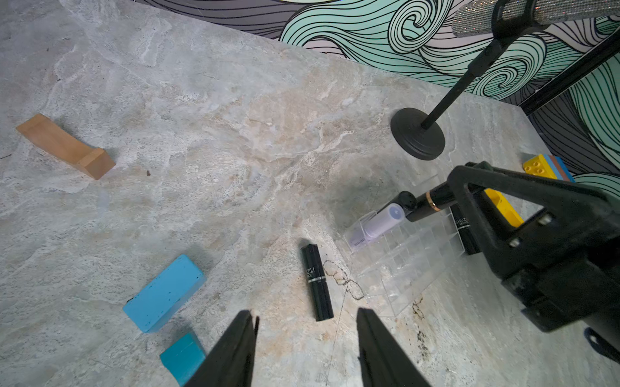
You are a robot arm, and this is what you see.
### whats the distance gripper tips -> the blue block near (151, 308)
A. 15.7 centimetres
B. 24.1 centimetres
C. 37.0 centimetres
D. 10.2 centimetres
A

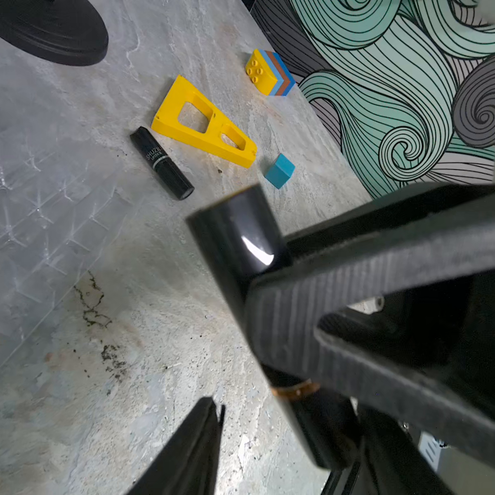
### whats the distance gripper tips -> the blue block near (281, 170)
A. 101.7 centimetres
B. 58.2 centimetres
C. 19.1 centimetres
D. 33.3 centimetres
D

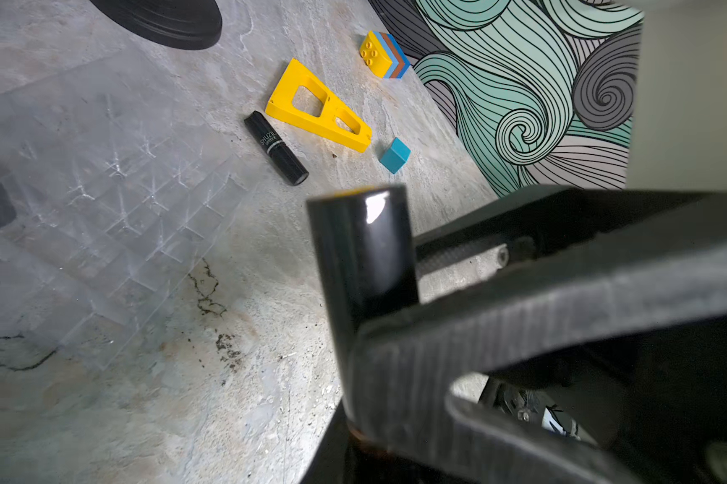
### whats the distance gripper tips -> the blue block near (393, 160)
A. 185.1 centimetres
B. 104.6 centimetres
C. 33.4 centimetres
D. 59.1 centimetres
C

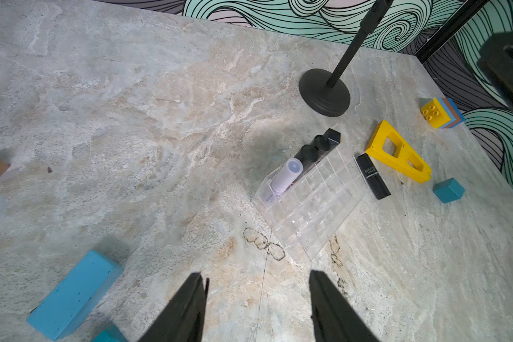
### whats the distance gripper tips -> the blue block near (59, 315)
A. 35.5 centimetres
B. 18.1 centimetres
B

